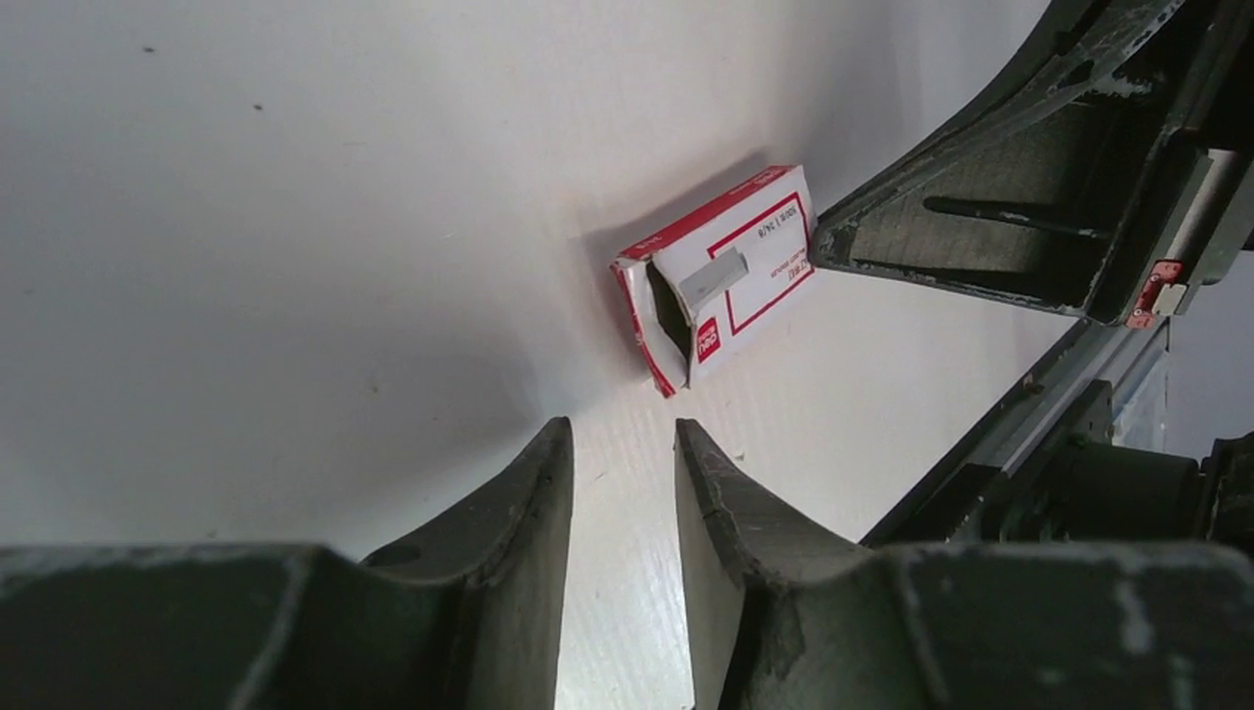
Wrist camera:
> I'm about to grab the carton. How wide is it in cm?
The carton: about 4 centimeters.
